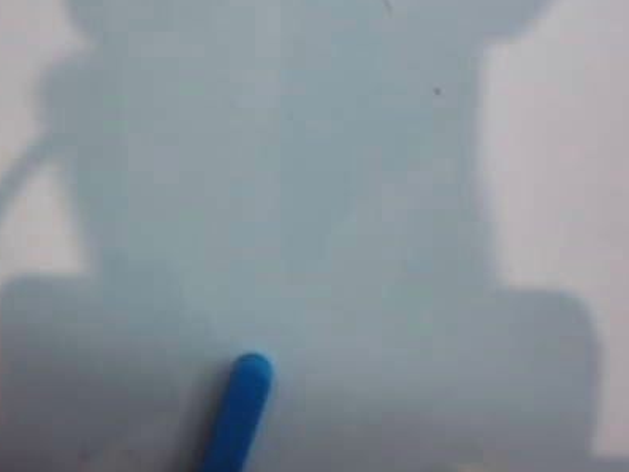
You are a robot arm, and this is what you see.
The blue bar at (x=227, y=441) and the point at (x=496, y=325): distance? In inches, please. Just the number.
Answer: 1.9
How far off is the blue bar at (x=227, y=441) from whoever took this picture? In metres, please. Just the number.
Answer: 0.121
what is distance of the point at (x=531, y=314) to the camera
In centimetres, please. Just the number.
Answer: 12.3
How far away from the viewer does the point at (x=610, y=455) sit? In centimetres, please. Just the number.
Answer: 12.6
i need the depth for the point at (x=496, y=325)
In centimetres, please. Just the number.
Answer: 12.3
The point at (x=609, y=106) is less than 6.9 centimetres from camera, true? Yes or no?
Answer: No
